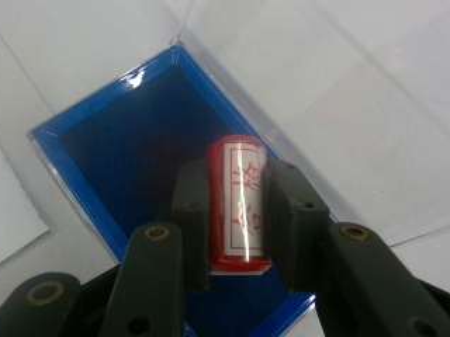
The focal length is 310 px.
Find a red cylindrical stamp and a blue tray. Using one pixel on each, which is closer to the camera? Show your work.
Red cylindrical stamp: at (236, 157), depth: about 9.8 cm
Blue tray: at (117, 143), depth: about 13.7 cm
Compare the depths: 9.8 < 13.7
Closer: red cylindrical stamp
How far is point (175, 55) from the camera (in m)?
0.151
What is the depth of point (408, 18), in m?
0.193
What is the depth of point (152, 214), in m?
0.130
